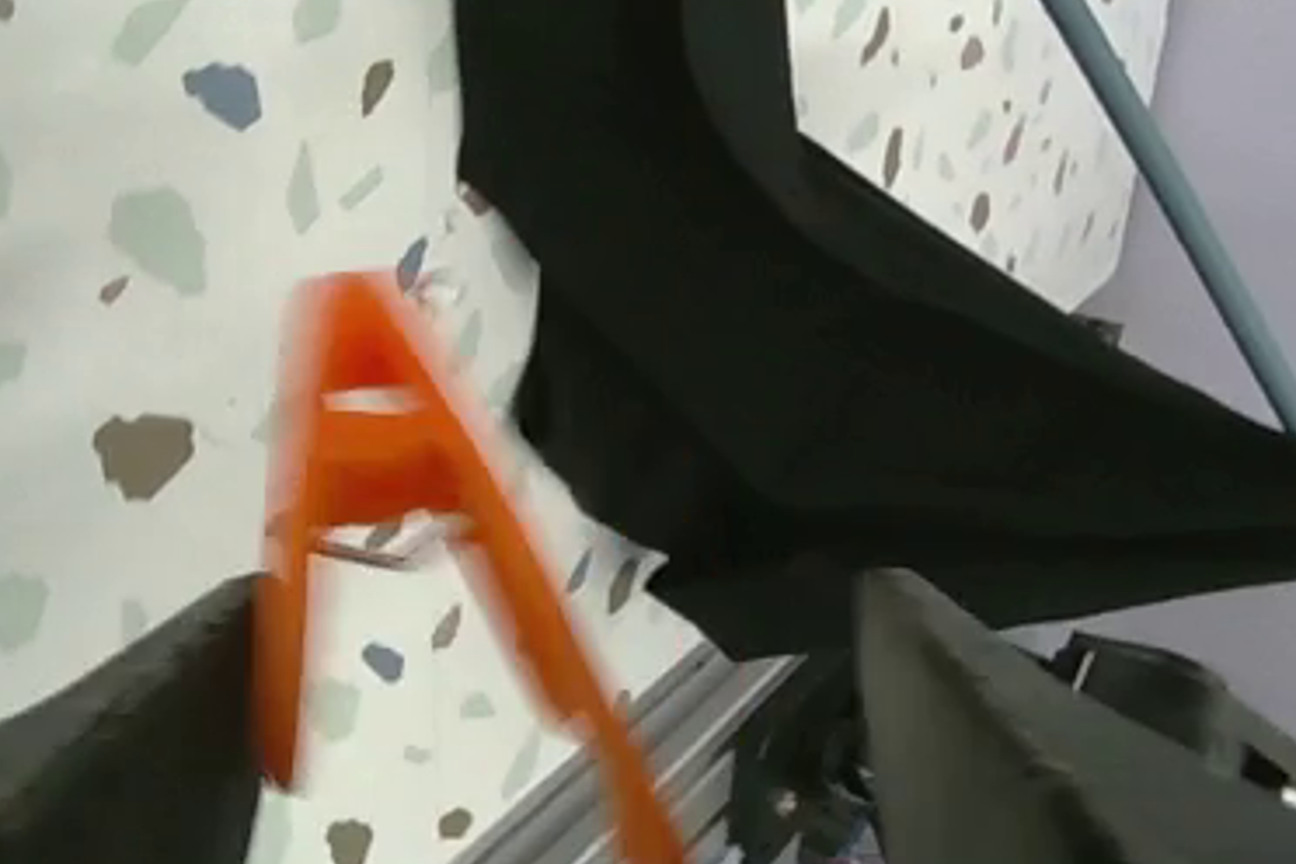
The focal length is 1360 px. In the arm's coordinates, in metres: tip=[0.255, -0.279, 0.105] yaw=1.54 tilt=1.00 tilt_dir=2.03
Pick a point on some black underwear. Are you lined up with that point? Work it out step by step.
Black underwear: pixel (733, 252)
Going straight down, the gripper lands at: (54, 365)
Gap right in the picture ≈ 0.121 m
Gap up in the picture ≈ -0.007 m (as if seen from straight overhead; perspective puts the point's pixel above the landing spot)
Picture right, in the arm's axes = (cos(yaw), sin(yaw)) = (cos(1.54), sin(1.54)) = (0.031, 1.000)
Picture up, in the arm's axes = (-sin(yaw), cos(yaw)) = (-1.000, 0.031)
Move = gap right · picture right + gap up · picture up = 0.121 · (0.031, 1.000) + (-0.007) · (-1.000, 0.031) = (0.011, 0.121) m
Target = tip + move = (0.255, -0.279) + (0.011, 0.121) = (0.266, -0.158) m
Distance to move = √(0.011² + 0.121²) = 0.121 m
Lined up (within 0.02 m)? 0.121 ≥ 0.02, so no
